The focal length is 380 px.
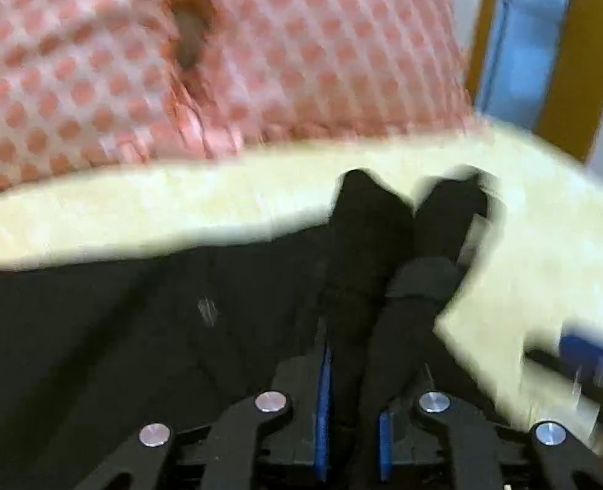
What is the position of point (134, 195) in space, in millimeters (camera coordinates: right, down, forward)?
(-165, -47, 344)

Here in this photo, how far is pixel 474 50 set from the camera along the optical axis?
0.706m

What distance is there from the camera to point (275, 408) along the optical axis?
0.077m

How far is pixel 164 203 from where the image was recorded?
0.334 m

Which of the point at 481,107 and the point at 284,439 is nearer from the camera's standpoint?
the point at 284,439

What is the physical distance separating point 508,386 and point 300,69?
393mm

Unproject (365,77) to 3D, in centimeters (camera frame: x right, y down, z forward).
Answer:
(7.5, -21.1, 43.9)

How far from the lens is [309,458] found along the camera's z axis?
0.216 ft

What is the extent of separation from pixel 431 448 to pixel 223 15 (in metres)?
0.492

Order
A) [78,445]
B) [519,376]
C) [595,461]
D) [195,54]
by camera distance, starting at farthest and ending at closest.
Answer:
[195,54] → [519,376] → [78,445] → [595,461]

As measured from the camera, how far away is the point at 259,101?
43.2 cm

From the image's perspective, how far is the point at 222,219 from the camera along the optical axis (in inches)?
12.50

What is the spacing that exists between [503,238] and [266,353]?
248 millimetres

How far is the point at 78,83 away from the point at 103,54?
4.2 centimetres

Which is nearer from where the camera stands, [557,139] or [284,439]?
[284,439]

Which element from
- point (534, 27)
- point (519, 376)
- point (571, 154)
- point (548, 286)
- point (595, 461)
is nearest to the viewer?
point (595, 461)

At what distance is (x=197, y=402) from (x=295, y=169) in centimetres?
27.8

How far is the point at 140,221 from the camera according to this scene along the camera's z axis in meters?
0.312

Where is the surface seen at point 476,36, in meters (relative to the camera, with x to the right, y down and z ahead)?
(0.375, -0.468, 0.684)

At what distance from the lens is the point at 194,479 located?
0.066 metres

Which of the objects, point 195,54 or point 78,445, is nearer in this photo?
point 78,445

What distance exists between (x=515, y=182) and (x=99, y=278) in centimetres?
45.0

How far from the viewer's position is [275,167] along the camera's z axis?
0.399m
